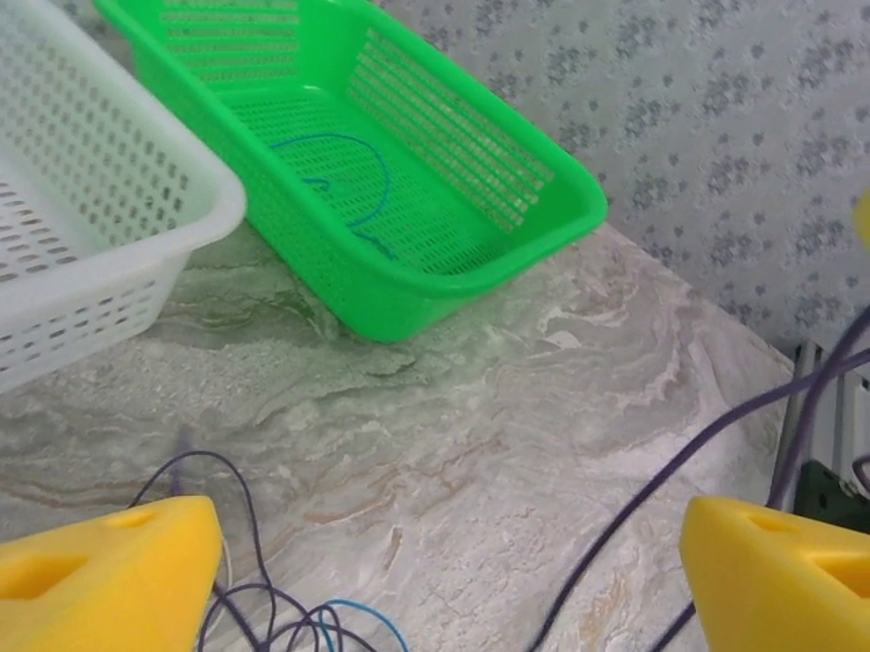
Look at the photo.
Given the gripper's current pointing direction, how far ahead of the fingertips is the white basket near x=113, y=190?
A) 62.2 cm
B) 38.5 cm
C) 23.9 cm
C)
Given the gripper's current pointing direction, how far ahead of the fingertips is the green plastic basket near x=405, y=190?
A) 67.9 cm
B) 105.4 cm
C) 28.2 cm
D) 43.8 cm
D)
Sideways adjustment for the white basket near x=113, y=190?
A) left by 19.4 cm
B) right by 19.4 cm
A)
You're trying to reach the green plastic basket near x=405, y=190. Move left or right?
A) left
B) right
A)
